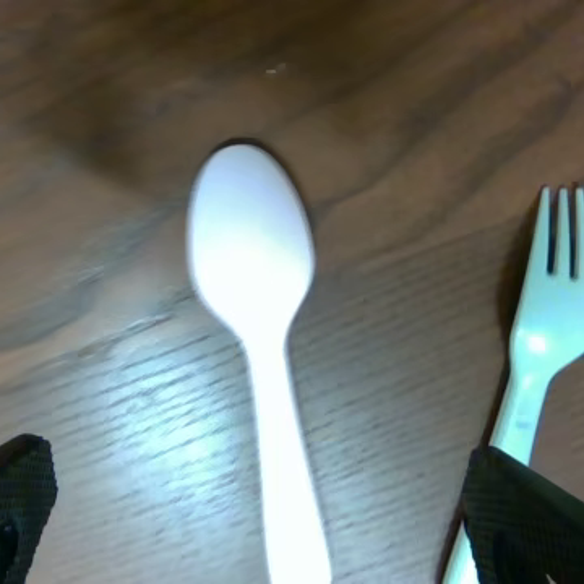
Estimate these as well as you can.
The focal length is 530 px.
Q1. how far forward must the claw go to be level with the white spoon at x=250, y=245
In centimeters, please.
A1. 6.7

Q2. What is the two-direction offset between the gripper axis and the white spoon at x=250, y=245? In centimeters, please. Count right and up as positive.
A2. (-0.1, 2.1)

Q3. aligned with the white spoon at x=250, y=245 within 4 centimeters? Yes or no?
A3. yes

